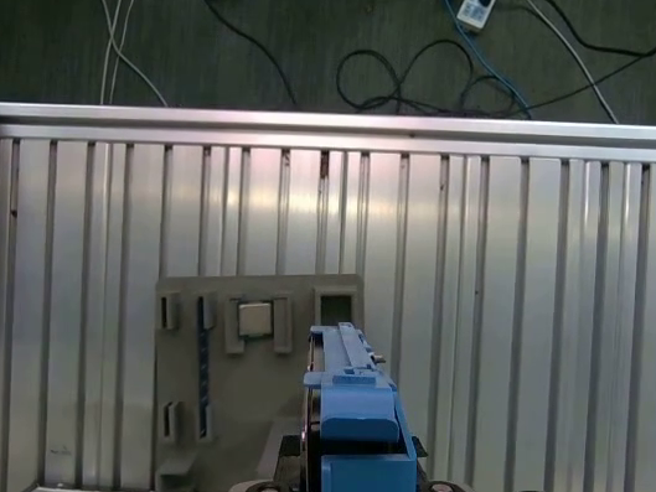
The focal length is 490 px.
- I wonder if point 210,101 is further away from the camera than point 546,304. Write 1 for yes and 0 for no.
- 1
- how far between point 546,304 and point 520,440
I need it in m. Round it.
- 0.14 metres.
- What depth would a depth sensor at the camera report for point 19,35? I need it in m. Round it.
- 1.38 metres.
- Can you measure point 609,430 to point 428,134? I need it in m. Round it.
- 0.35 metres.
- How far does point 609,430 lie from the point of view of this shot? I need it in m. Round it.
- 0.49 metres.
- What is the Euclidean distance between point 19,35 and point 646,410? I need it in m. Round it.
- 1.67 metres.
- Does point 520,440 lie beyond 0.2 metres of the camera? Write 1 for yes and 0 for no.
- 1
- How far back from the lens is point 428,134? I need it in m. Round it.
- 0.50 metres.
